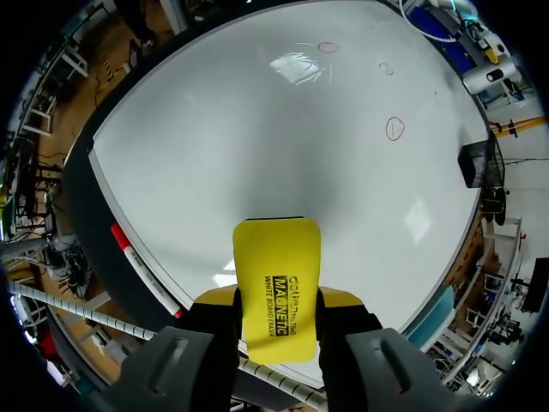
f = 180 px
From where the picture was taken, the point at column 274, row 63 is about 0.178 m away.
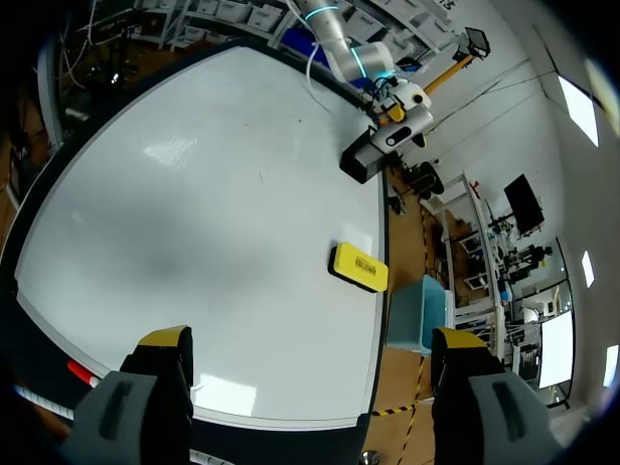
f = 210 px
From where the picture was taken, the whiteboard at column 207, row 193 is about 0.266 m away.
